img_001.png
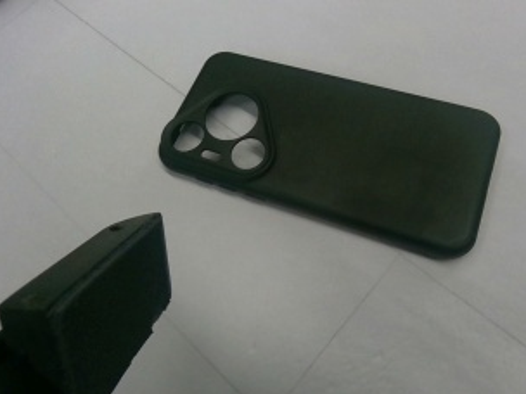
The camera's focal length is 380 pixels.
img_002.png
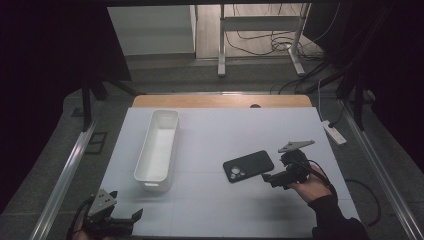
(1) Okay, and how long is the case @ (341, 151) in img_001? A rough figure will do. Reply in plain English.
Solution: Somewhere around 16 centimeters.
